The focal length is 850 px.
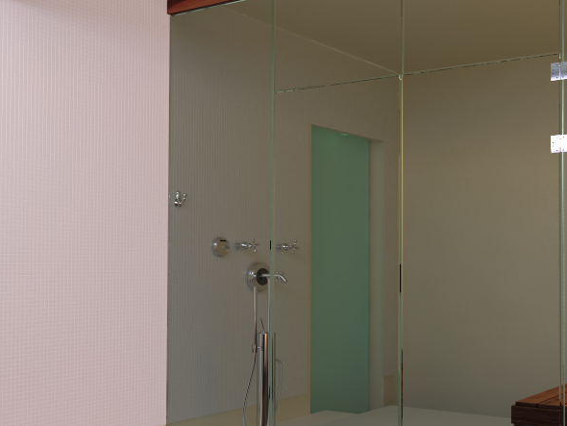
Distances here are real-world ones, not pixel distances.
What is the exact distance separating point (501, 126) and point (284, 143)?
1.06 m

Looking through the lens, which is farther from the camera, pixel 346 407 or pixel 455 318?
pixel 346 407

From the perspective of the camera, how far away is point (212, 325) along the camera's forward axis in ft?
13.7

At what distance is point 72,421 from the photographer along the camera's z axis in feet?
12.7

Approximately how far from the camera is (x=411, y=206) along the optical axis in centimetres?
356

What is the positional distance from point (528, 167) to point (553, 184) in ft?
0.39

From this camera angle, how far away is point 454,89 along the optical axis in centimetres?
348

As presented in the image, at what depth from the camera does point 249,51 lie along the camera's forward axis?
4.15 metres

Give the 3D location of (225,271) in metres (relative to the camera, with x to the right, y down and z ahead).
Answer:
(-0.28, 0.29, 4.14)

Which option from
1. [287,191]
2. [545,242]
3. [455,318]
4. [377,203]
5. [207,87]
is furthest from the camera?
[207,87]

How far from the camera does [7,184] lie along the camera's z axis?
3.64 m

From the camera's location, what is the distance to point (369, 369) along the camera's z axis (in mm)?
3642

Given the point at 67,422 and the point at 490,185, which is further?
the point at 67,422

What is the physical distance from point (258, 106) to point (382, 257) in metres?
1.00

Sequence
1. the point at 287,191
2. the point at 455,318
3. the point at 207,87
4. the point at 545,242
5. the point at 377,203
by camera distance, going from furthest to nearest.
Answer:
the point at 207,87 > the point at 287,191 > the point at 377,203 > the point at 455,318 > the point at 545,242

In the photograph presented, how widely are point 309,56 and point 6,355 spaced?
1.87 meters

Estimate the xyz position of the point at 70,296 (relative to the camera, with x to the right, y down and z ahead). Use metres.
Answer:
(-0.96, 0.38, 3.88)

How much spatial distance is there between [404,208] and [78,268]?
1.51 meters

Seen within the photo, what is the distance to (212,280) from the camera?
419cm

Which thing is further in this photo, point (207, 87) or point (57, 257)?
point (207, 87)

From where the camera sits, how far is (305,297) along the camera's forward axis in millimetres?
3857

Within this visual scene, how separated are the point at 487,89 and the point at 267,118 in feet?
3.63

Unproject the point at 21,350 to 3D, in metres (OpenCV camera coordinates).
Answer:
(-1.12, 0.59, 3.66)
